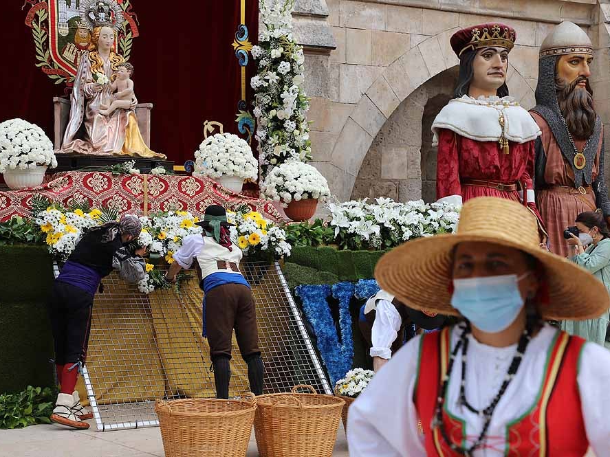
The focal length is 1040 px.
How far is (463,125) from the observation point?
8.36 m

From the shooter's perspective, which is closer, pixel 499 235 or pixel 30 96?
pixel 499 235

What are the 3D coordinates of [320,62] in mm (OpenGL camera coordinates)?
(154, 1693, -10563)

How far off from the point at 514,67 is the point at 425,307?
9.55m

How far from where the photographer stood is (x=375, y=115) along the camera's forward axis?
1109 cm

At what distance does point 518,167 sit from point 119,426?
4000 millimetres

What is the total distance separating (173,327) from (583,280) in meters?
5.05

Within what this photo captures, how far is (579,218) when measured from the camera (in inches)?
321

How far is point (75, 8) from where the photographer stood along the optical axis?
32.1ft

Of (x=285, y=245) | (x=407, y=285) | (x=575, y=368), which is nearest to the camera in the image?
(x=575, y=368)

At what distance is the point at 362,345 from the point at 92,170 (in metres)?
2.73

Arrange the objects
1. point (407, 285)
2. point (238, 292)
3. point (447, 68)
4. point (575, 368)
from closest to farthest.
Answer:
point (575, 368) < point (407, 285) < point (238, 292) < point (447, 68)

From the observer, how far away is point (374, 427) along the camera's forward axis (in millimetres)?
2522

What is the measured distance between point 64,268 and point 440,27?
20.7 feet

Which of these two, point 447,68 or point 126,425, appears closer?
point 126,425

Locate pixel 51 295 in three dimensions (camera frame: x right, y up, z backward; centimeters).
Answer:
(-162, -43, -661)

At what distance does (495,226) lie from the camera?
7.93 ft

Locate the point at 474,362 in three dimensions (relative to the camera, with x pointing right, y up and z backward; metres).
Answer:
(0.40, -0.31, -2.43)

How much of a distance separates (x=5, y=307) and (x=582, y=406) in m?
5.20

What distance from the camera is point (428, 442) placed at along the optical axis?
2.45 m

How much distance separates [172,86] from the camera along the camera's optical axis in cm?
1040

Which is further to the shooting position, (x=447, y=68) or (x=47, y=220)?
(x=447, y=68)

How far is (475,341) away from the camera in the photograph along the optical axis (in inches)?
97.2
